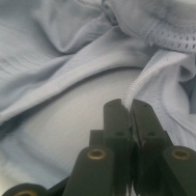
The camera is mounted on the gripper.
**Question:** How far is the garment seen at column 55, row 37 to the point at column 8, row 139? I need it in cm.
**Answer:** approximately 8.1 centimetres

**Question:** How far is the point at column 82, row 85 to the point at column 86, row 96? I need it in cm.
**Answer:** approximately 0.9 centimetres

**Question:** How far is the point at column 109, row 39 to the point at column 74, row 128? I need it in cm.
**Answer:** approximately 7.4 centimetres

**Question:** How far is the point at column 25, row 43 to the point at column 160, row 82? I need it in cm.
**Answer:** approximately 9.7 centimetres

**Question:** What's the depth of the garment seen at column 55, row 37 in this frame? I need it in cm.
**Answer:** approximately 16.9 centimetres

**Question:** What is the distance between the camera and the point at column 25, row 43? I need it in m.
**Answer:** approximately 0.162 metres

